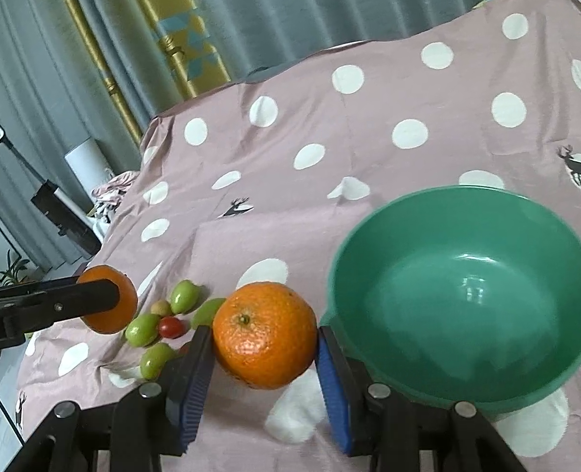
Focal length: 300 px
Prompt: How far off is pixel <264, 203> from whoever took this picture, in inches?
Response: Somewhere near 19.9 in.

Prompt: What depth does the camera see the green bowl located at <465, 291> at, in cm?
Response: Around 23.6 cm.

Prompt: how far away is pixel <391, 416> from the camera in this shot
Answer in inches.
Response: Roughly 2.5 in.

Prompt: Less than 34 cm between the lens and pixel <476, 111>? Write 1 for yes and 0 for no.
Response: 0

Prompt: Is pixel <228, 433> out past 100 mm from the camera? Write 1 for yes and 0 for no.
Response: 1

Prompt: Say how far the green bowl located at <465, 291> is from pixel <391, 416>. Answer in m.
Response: Roughly 0.220 m in a straight line.

